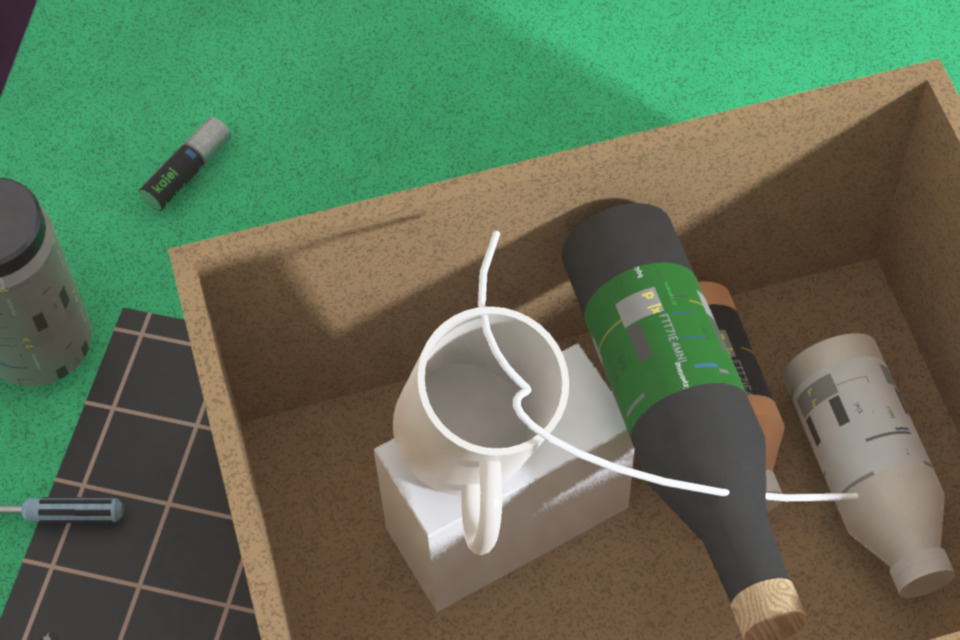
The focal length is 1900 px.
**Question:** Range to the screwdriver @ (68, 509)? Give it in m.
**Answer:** about 1.023 metres

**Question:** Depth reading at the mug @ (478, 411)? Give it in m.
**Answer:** about 0.933 metres

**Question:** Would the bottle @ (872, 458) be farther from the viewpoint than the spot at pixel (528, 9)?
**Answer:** no

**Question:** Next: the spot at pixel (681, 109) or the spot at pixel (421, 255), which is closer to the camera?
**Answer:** the spot at pixel (421, 255)

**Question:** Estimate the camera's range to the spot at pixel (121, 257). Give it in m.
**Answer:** about 1.122 metres

